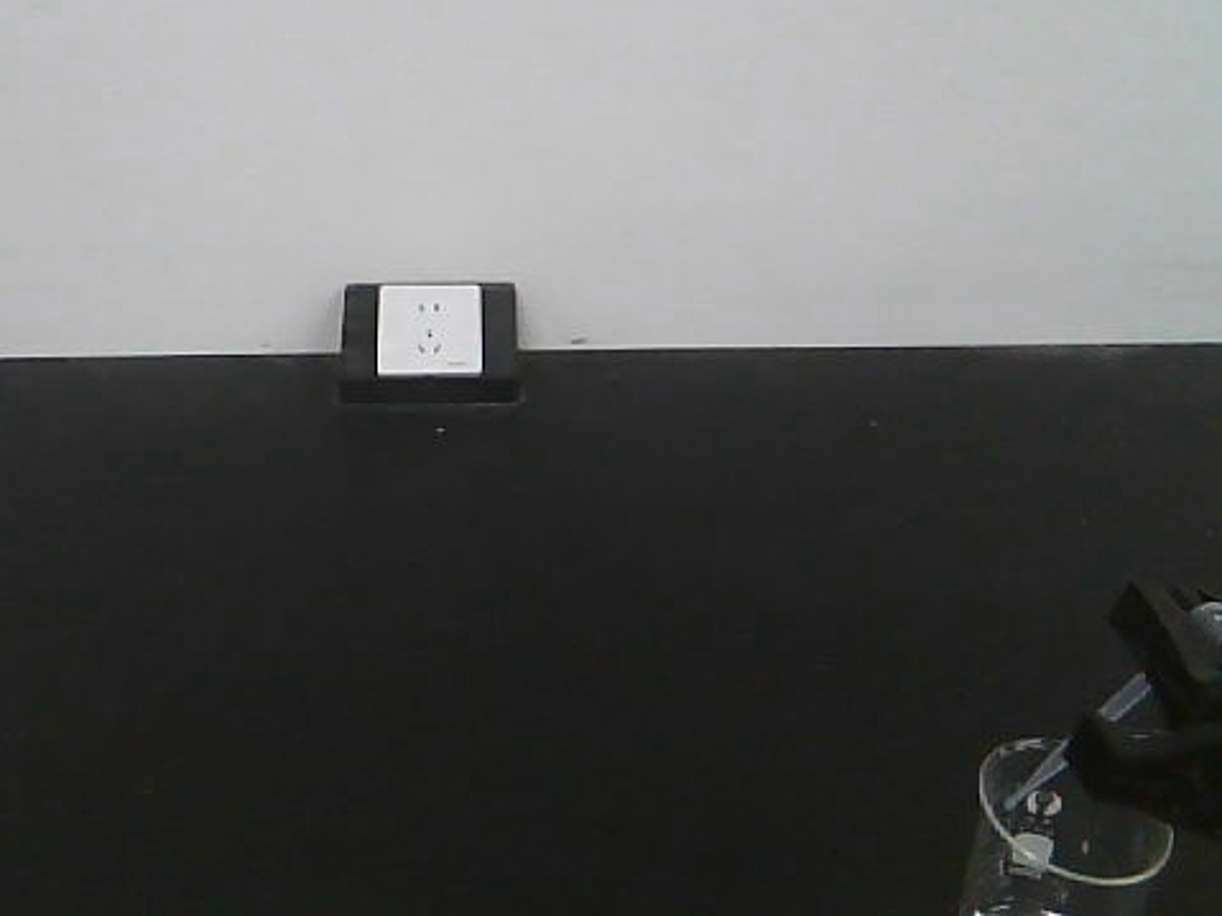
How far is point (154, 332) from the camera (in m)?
1.09
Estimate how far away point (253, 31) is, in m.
0.98
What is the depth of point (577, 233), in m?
1.07
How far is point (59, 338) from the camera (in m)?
1.10
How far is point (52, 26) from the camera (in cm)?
98.8
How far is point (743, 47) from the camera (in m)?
1.01
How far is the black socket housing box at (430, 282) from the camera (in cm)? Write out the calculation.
Edge pixels: (345, 284), (514, 281)
Physical size ≈ 14.5 cm
Apparent size = √((514 − 345)² + (284 − 281)²) = 169 px
Focal length ≈ 1260 px
Depth = focal length × physical size / apparent size = 1260 × 14.5 / 169 = 108.1 cm
